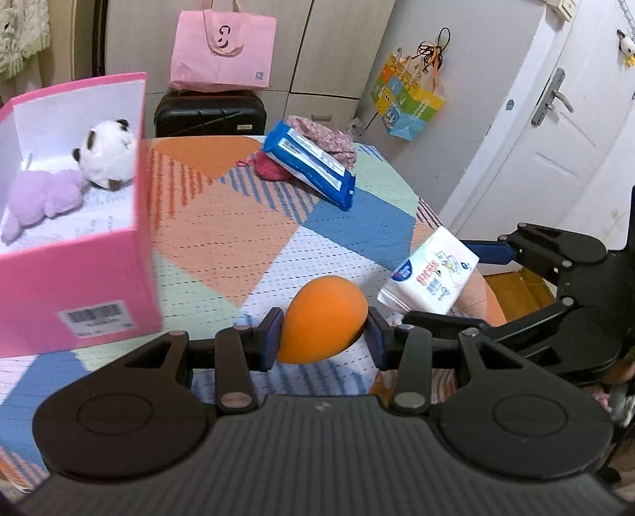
### If the gripper always grabs whichever remaining object is closest to the camera, would it grab the panda plush earlier than the orange egg-shaped sponge?
no

### If the photo is cropped starting at the upper edge, would the panda plush be removed before the orange egg-shaped sponge?
yes

### To slide the pink tote bag @ x=221, y=51 toward the centre of the photo, which side of it should you push on, right or left?
left

### If the camera were pointing due south, would the panda plush be east or west of the orange egg-shaped sponge?
east

### With columns numbered from the left edge, is the column shift that would bring the panda plush to the centre positive or negative?
positive

